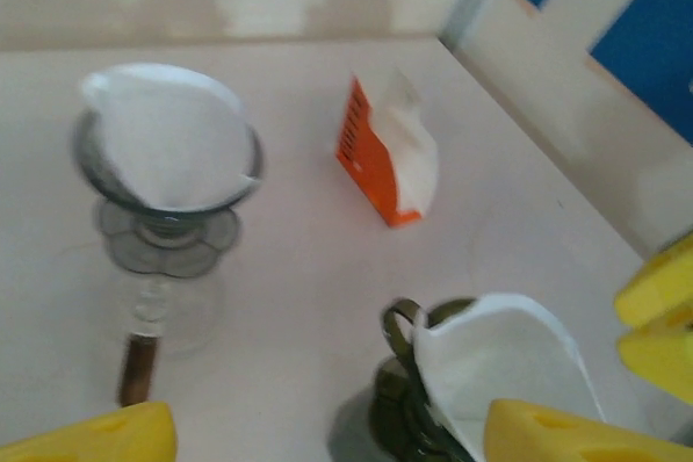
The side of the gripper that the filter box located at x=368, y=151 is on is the right.
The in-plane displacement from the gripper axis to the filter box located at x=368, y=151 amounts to 4.7 centimeters to the right and 4.6 centimeters down.
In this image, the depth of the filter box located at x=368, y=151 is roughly 51.1 centimeters.
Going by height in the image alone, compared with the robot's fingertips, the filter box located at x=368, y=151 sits higher.
